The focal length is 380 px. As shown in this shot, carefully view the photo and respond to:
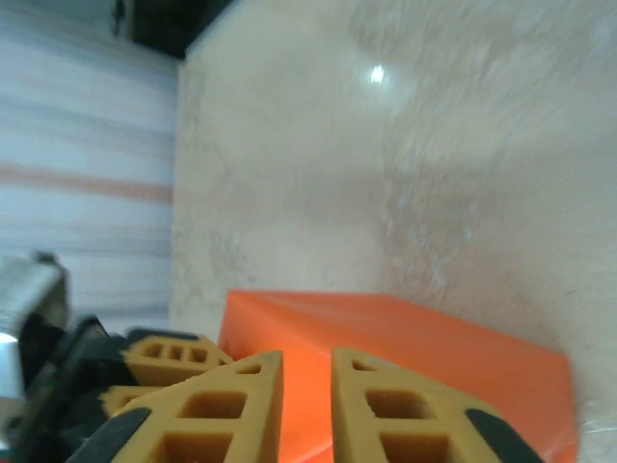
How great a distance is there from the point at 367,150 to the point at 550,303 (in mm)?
194

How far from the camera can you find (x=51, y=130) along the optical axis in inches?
24.61

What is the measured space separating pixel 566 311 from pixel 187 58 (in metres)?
0.72

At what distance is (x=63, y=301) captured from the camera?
0.18 meters

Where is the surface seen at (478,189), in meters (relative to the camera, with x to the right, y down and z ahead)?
(0.124, -0.028, 0.272)

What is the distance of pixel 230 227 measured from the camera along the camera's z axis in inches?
21.21

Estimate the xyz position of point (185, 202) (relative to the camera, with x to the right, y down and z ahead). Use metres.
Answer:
(-0.213, -0.048, 0.669)

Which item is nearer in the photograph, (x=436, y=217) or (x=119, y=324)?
(x=436, y=217)

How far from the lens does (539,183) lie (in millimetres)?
242

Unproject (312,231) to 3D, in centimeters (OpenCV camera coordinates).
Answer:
(0.7, 0.3, 40.5)

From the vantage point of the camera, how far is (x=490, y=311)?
25.9 centimetres

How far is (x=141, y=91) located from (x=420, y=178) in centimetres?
62.1

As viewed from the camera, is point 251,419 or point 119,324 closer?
point 251,419

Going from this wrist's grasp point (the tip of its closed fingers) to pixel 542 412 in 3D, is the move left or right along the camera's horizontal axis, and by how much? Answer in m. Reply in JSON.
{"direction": "right", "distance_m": 0.113}

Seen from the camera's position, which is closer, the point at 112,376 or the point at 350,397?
the point at 350,397

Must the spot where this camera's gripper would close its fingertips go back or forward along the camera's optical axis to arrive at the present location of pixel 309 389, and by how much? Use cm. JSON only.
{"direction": "forward", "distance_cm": 7.0}

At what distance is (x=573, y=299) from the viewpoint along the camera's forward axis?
8.81 inches

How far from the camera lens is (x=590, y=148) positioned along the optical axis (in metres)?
0.22

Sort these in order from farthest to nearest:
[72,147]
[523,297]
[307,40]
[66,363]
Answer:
[72,147], [307,40], [523,297], [66,363]

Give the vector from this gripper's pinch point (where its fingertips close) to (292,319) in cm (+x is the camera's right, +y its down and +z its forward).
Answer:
(-0.8, 1.3, 10.4)

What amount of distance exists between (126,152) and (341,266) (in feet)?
1.73

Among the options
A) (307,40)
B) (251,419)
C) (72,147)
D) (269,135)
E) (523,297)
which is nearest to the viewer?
(251,419)

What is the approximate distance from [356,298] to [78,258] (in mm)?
558

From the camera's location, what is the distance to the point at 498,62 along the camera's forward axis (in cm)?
26.7

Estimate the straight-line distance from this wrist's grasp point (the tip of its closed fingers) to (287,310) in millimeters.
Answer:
117

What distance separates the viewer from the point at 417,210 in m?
0.31
